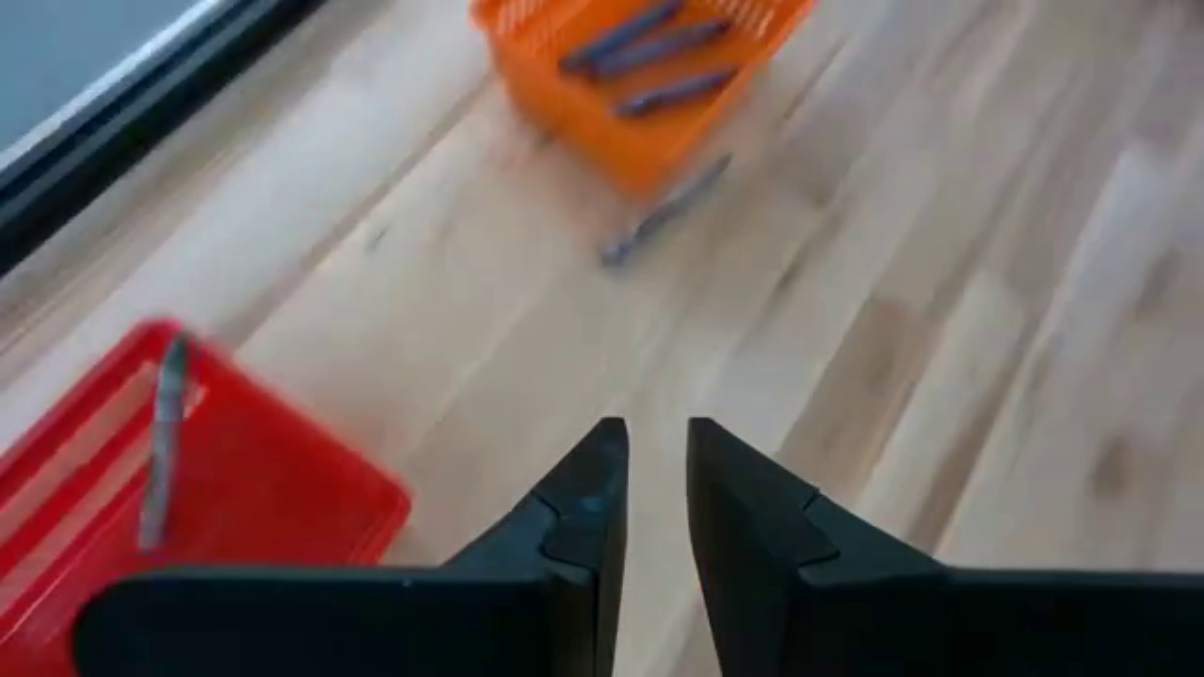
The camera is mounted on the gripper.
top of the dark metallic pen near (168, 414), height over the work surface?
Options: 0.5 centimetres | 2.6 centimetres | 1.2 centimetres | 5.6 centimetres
5.6 centimetres
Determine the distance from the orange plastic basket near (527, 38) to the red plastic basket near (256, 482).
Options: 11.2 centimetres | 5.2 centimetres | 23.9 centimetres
23.9 centimetres
